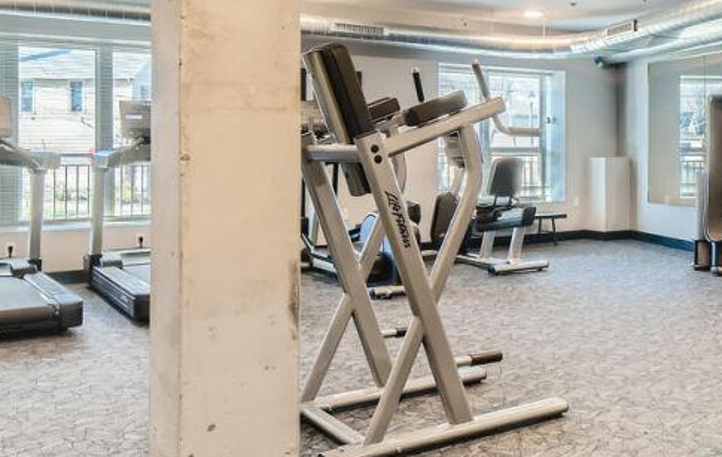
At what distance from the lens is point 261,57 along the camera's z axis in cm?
293

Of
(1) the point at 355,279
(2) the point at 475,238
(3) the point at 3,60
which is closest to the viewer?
(1) the point at 355,279

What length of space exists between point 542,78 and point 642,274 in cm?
342

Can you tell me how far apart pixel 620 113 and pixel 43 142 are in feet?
20.5

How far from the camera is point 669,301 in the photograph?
5967 mm

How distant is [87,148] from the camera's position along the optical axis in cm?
794

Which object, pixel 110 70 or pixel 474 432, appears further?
pixel 110 70

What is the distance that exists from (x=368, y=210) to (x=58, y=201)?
9.01 feet

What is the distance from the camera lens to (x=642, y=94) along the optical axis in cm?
931

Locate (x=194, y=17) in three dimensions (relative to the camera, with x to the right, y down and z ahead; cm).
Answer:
(-52, -70, 282)

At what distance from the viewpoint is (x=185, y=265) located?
9.46ft

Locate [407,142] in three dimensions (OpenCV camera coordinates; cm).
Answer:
(19, -34, 320)

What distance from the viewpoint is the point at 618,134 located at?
9.87 m

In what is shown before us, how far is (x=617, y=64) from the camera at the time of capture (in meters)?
9.75

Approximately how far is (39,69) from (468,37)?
12.4ft

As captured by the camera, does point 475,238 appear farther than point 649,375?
Yes

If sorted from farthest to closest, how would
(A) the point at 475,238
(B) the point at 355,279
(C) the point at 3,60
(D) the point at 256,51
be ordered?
(A) the point at 475,238
(C) the point at 3,60
(B) the point at 355,279
(D) the point at 256,51

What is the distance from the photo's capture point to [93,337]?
223 inches

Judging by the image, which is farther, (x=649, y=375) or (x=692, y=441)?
(x=649, y=375)

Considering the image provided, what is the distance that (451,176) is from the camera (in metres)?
9.19

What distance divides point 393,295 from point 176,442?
3.65m

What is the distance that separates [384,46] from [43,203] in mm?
3422

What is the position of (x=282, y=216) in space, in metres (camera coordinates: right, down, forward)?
(-0.25, -0.05, 3.03)
